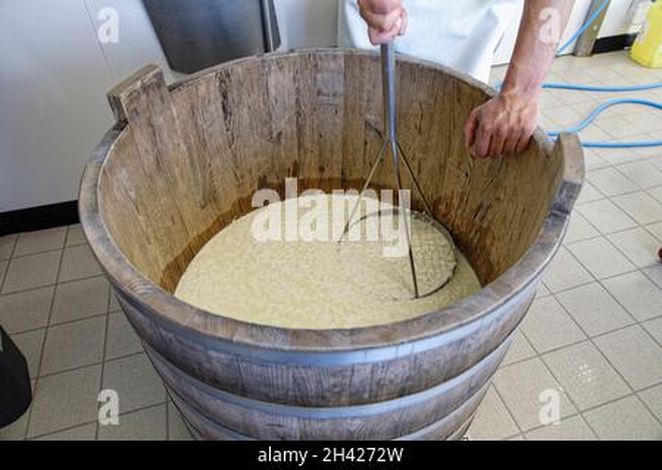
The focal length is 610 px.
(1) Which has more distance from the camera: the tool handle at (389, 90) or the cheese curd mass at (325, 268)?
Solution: cheese curd mass
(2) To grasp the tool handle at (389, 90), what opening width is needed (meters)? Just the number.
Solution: 0.027
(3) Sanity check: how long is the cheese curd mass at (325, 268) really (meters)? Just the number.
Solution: 0.776
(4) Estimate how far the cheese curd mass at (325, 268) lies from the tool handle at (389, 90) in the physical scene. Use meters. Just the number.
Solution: 0.512
